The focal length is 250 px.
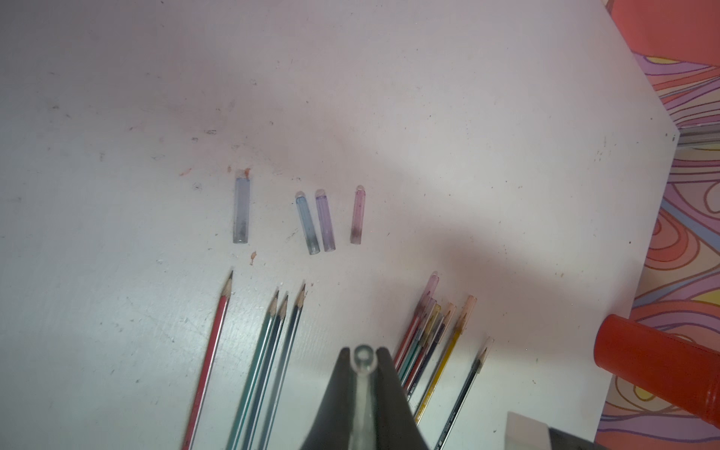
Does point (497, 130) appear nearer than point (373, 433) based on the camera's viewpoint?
No

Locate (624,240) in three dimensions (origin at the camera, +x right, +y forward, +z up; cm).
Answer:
(52.1, 49.8, -3.5)

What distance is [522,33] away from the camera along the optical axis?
0.311 metres

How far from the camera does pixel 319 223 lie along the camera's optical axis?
0.730ft

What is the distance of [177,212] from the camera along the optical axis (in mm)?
179

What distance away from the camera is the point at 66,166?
15.3cm

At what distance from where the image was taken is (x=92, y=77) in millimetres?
153

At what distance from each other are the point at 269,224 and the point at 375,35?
0.604 ft

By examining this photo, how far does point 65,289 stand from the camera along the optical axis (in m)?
0.158

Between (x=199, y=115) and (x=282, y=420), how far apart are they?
0.824 ft

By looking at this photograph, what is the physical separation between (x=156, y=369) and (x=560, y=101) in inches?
21.19

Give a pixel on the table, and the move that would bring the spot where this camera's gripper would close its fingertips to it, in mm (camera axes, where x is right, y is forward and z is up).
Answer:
(468,117), offset (121, 191, 161)

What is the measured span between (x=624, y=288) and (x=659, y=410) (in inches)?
9.31

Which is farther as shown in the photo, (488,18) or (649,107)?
(649,107)

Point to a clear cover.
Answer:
[362,393]

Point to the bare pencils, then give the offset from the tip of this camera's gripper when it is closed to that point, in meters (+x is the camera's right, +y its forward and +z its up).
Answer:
[275,332], offset (-0.074, 0.123, -0.040)

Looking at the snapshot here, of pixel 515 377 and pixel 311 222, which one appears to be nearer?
pixel 311 222

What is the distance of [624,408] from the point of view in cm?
54.8

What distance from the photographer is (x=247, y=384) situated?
213 mm

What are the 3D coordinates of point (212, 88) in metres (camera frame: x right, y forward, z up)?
(-0.107, 0.180, 0.089)
